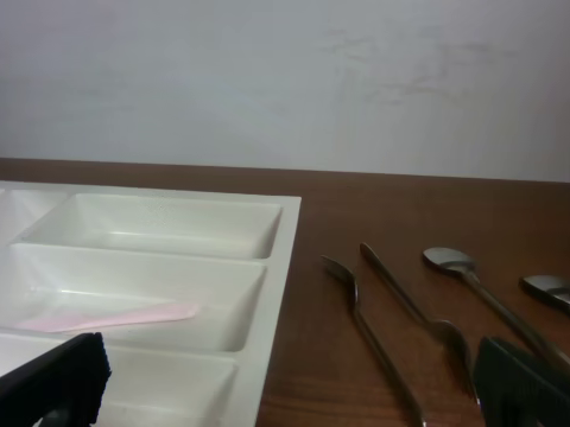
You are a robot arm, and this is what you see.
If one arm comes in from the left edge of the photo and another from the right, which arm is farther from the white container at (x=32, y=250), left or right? right
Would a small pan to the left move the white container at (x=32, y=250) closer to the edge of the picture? no
